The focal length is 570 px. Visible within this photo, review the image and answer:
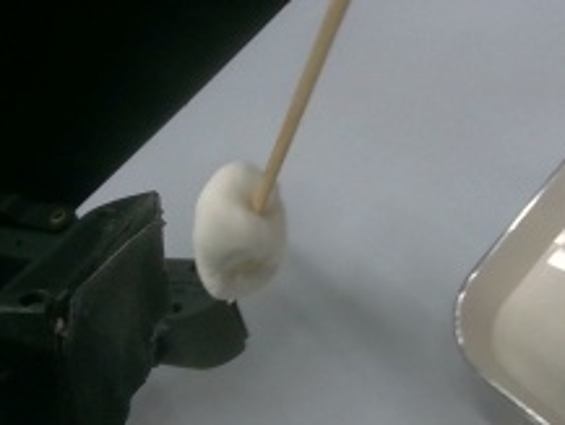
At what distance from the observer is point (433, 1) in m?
0.362

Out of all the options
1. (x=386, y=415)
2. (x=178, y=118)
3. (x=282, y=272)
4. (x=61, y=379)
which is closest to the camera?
(x=61, y=379)

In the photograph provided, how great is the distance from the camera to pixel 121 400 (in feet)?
0.270

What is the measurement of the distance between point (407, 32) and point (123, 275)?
319mm

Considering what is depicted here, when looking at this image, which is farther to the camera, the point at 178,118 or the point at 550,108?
the point at 178,118

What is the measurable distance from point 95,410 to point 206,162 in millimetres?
329

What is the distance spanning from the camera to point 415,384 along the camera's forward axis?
21.5 cm

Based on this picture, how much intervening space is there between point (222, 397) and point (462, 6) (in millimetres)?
265

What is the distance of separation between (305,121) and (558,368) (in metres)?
0.221

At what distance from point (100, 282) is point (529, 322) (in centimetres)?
17.3

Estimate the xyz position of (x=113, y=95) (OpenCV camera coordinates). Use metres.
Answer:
(-0.292, -0.204, 0.993)

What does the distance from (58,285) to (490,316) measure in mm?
172

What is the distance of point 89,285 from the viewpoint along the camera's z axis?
7.3cm

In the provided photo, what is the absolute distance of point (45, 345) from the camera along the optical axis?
0.067 metres

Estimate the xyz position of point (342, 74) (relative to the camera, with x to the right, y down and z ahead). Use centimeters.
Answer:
(4.0, -9.1, 37.1)

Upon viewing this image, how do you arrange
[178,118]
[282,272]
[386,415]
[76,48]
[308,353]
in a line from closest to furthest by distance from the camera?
[386,415], [308,353], [282,272], [178,118], [76,48]

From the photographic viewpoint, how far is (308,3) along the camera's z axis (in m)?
0.460

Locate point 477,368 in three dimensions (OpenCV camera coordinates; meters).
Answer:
(0.064, 0.051, 0.184)

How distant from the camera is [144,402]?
293mm

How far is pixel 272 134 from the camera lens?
373 mm

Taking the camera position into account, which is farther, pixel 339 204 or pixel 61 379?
pixel 339 204

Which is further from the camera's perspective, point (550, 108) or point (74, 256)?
point (550, 108)

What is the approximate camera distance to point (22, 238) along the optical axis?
179mm
